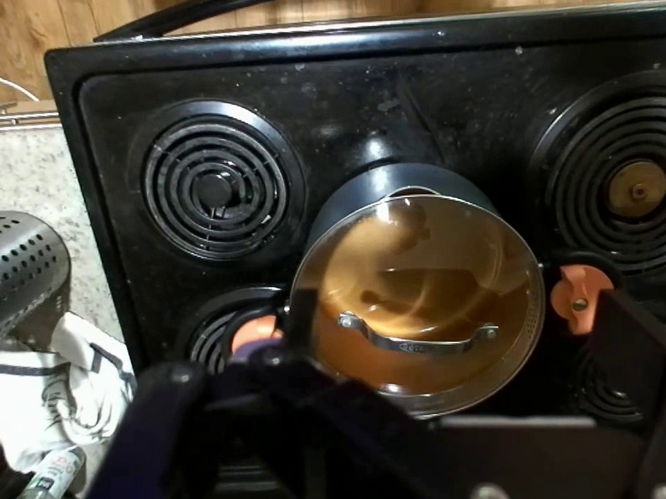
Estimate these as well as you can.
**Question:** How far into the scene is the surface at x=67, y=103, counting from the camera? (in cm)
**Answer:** 52.1 cm

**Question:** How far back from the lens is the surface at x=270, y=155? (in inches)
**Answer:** 20.8 in

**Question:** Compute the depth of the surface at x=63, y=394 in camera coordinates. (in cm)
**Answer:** 69.0 cm

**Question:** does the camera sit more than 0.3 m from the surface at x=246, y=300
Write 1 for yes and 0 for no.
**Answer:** 1

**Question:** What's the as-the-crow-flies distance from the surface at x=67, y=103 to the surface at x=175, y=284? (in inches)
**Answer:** 8.7 in

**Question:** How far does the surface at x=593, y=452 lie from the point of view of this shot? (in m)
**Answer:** 0.086 m

